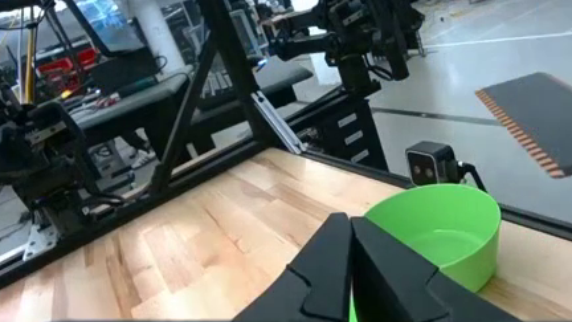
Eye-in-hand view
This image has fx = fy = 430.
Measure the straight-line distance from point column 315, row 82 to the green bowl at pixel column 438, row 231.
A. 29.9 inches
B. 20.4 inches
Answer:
A. 29.9 inches
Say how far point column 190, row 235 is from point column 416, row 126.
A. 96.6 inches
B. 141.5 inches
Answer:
A. 96.6 inches
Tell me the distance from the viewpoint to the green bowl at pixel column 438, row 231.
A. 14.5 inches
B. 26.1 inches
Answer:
A. 14.5 inches
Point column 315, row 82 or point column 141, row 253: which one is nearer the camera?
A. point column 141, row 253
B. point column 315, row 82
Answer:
A. point column 141, row 253
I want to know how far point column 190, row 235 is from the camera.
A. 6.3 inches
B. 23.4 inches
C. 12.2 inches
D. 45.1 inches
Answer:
B. 23.4 inches
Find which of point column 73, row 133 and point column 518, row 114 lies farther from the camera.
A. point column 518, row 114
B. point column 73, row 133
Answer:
A. point column 518, row 114
